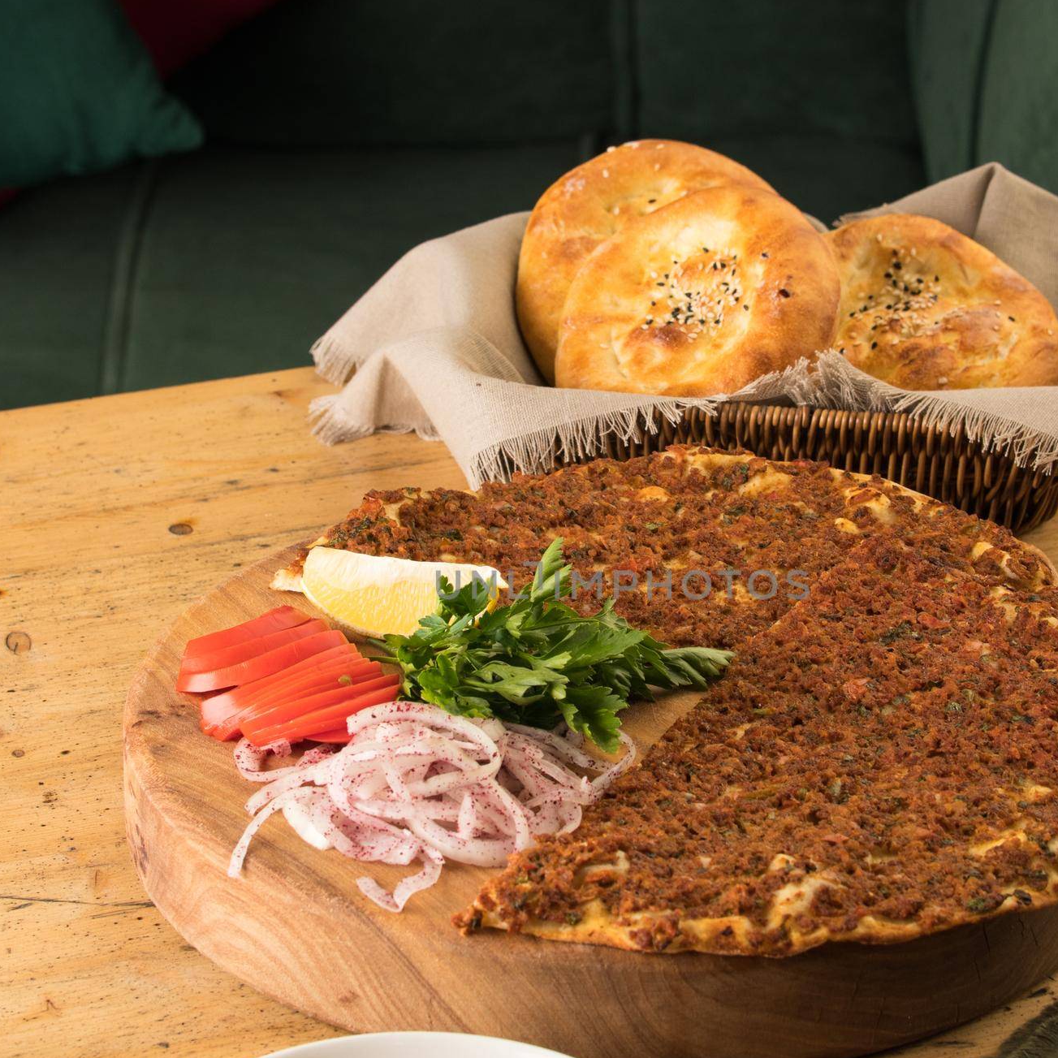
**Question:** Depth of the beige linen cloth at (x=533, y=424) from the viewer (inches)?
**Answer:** 37.1 in.

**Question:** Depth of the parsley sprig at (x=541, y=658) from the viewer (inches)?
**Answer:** 30.1 in.

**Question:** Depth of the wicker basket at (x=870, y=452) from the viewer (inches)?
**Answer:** 36.7 in.

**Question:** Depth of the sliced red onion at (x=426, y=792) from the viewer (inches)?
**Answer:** 29.0 in.

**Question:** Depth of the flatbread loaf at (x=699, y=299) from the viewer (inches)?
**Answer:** 38.7 in.

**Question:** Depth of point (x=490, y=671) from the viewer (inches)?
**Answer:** 29.8 in.

